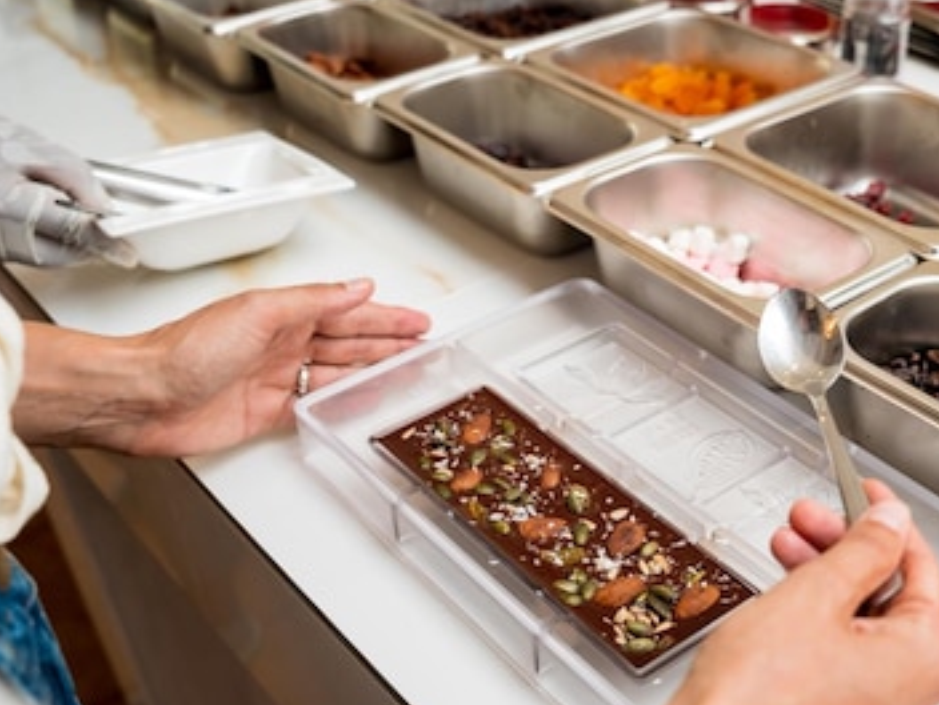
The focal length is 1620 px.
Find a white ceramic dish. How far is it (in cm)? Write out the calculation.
Location: (222, 214)
Edges: (108, 233), (334, 169)
Size in the image = √((334 − 108)² + (233 − 169)²) = 235 px
Real size ≈ 11.5 cm
Depth = focal length × real size / size in the image = 1620 × 11.5 / 235 = 79.3 cm
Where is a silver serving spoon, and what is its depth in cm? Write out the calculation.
Location: (812, 377)
Edges: (782, 289), (886, 602)
Size in the image = √((886 − 782)² + (602 − 289)²) = 330 px
Real size ≈ 13.6 cm
Depth = focal length × real size / size in the image = 1620 × 13.6 / 330 = 66.8 cm
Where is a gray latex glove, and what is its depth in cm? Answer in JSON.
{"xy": [9, 190], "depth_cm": 75.4}
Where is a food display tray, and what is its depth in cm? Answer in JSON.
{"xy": [628, 441], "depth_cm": 69.1}
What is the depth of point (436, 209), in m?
0.866
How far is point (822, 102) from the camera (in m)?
0.869
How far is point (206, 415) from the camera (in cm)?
69.0
